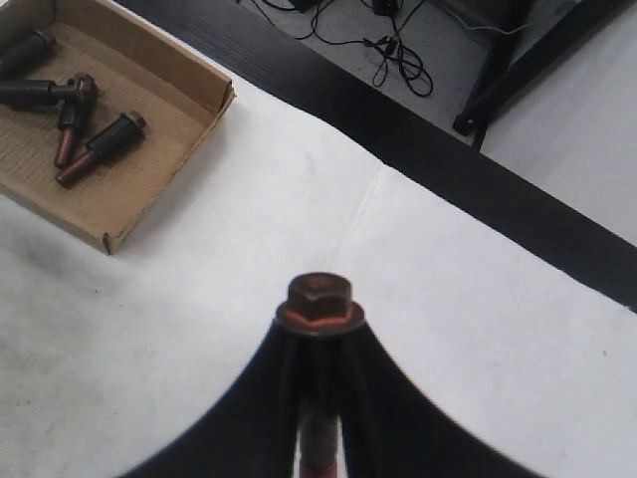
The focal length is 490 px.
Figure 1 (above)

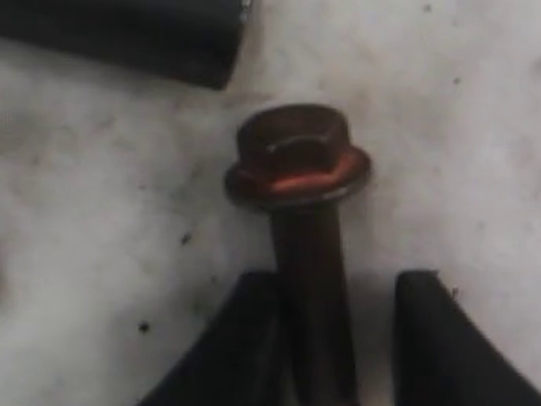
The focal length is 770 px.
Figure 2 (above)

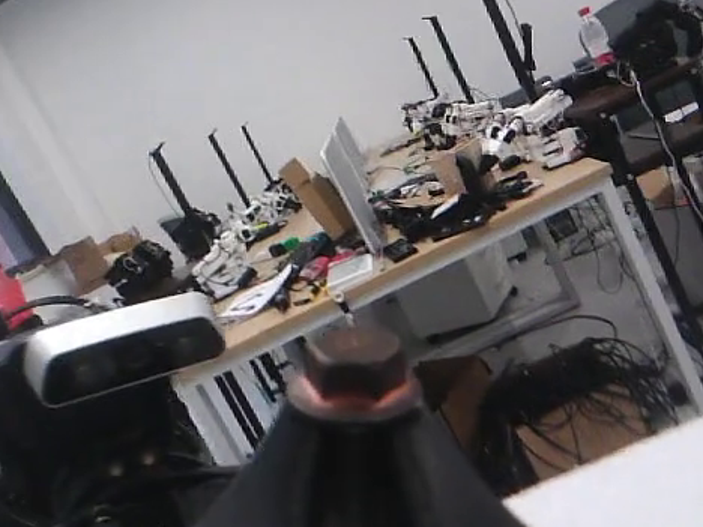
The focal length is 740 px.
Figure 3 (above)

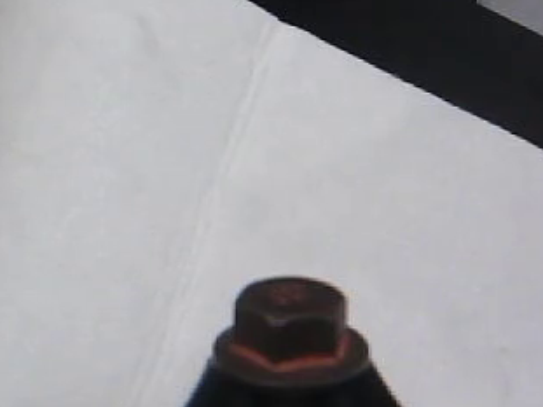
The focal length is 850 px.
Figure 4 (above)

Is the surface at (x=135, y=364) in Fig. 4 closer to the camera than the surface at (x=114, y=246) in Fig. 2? No.
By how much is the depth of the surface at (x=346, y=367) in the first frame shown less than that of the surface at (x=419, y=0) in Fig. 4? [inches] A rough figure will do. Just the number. 14
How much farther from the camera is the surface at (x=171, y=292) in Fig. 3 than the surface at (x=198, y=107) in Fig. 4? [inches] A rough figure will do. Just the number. 91
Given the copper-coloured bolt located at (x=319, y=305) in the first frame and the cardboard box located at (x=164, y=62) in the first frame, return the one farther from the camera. cardboard box
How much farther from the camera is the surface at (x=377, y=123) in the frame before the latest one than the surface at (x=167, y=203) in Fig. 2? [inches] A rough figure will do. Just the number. 183
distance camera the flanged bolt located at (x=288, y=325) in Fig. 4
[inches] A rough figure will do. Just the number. 4
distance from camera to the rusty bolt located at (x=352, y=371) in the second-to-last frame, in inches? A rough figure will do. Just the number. 4
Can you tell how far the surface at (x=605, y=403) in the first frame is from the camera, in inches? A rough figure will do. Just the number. 16
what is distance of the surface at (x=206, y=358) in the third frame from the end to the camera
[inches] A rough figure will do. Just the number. 4
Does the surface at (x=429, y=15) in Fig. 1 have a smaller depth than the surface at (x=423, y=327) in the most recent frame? No.
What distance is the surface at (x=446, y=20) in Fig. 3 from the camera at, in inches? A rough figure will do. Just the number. 179
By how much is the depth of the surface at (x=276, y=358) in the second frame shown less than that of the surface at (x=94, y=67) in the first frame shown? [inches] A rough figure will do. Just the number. 11
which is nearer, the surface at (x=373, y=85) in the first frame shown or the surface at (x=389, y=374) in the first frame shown surface at (x=389, y=374) in the first frame shown
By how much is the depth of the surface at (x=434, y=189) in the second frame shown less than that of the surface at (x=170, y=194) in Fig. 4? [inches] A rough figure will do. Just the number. 10
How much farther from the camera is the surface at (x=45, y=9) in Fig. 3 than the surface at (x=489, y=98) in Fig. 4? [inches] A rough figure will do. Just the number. 168
